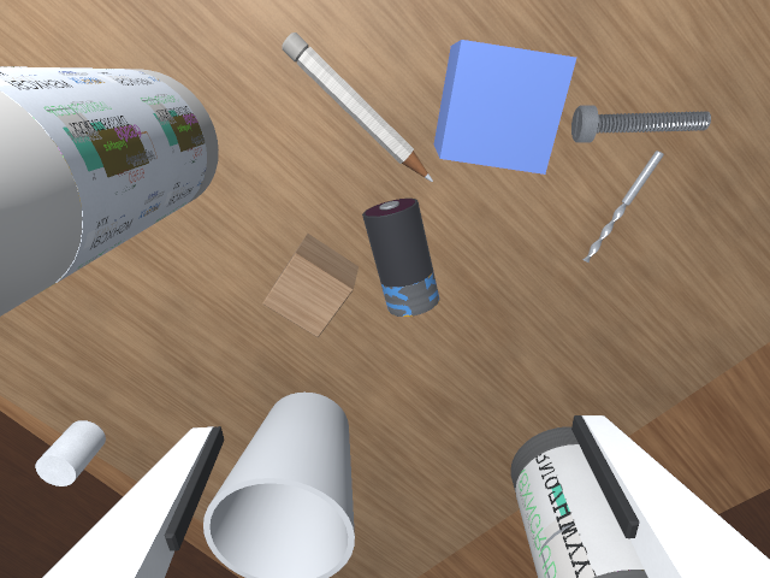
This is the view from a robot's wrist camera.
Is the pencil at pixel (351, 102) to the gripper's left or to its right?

left

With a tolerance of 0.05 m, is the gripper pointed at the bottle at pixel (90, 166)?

nope

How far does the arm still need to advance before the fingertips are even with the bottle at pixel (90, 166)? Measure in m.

roughly 0.04 m

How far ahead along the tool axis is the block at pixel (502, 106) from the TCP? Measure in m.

roughly 0.09 m

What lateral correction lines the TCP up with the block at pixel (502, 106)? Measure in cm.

right: 4 cm

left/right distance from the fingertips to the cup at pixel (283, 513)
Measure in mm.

left: 57 mm

